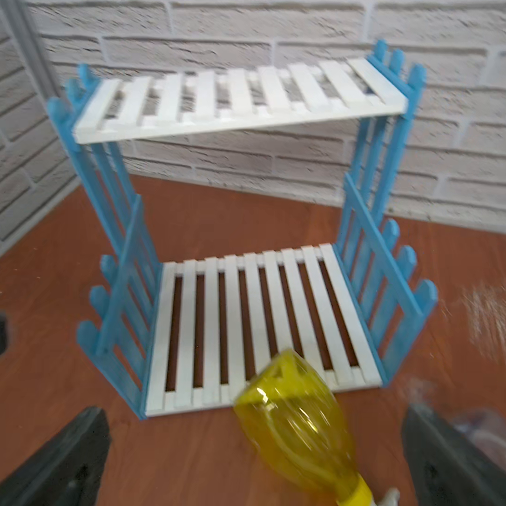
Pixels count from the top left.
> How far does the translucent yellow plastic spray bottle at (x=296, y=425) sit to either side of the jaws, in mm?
Right 33 mm
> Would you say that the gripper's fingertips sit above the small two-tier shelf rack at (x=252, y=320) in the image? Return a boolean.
False
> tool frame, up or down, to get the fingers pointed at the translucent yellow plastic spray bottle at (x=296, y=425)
Down
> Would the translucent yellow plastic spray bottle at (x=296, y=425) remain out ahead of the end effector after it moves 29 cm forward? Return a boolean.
False
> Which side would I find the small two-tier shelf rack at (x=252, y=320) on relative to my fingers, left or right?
Left
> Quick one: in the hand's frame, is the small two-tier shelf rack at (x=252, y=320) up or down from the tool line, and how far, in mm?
Down 198 mm
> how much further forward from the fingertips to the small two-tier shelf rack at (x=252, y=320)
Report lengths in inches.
Approx. 11.4 in
